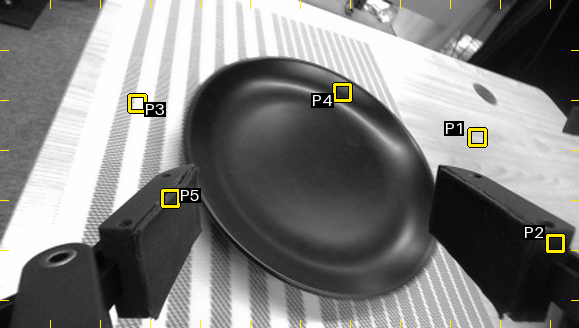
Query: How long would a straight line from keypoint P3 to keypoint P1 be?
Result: 40.9 centimeters
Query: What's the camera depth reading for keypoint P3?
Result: 21.5 centimeters
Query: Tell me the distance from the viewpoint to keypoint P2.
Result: 6.4 centimeters
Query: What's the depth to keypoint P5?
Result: 7.6 centimeters
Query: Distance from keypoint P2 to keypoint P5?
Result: 9.0 centimeters
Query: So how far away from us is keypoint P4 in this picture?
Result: 29.2 centimeters
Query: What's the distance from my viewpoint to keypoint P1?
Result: 39.9 centimeters
